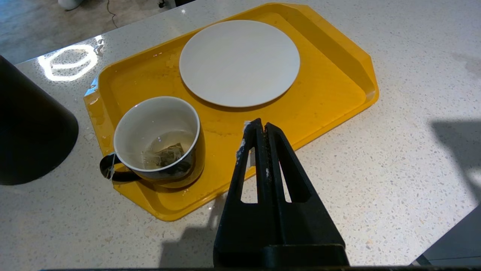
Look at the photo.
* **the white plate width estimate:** 8.0 in.
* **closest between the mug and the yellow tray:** The mug.
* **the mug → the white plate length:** 8.0 in.
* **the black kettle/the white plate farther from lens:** The white plate.
